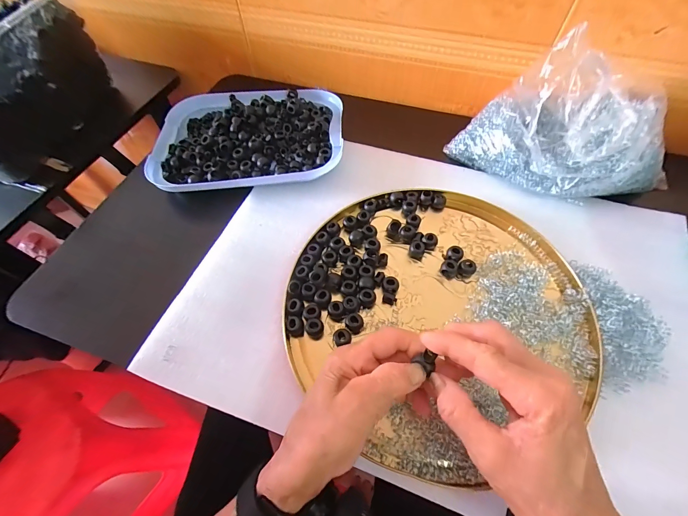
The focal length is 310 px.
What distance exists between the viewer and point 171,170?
399 mm

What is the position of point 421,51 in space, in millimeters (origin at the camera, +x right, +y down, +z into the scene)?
(106, -284, 430)

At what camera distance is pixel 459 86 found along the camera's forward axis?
45.4 cm

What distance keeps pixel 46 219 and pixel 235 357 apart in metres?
0.469

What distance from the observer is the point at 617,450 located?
254 millimetres

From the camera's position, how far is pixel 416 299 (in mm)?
325

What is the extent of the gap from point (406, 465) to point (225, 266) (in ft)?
0.842

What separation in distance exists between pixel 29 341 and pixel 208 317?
0.596 m

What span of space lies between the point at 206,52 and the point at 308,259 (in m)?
0.431

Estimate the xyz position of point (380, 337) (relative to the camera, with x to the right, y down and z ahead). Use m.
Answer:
(0.028, 0.060, 0.236)

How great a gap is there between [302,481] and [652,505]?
0.264 meters

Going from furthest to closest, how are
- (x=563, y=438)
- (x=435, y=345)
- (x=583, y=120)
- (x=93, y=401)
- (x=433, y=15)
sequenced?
(x=93, y=401), (x=433, y=15), (x=583, y=120), (x=435, y=345), (x=563, y=438)

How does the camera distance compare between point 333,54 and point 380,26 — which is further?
point 333,54

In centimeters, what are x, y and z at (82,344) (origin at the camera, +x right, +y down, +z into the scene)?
(-36.5, 12.1, 43.7)

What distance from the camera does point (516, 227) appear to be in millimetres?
363

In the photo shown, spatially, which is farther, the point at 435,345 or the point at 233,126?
the point at 233,126

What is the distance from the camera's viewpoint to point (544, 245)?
0.349 m

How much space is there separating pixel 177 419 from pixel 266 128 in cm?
85.3

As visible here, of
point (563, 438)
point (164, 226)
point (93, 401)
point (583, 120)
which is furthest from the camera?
point (93, 401)

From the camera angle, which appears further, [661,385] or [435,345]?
[661,385]

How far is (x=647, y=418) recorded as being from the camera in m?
0.261

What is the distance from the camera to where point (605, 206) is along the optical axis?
37.6 cm

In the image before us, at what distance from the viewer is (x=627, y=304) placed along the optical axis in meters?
0.304
